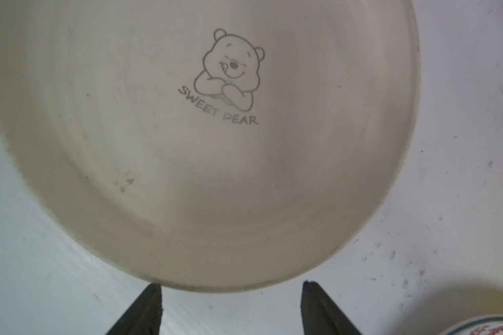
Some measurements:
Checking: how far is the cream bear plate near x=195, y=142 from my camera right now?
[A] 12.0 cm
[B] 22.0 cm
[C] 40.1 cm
[A]
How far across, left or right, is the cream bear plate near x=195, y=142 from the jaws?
1.9 cm left
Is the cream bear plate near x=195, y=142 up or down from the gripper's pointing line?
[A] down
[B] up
[B]
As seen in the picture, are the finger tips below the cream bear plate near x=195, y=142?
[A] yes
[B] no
[A]
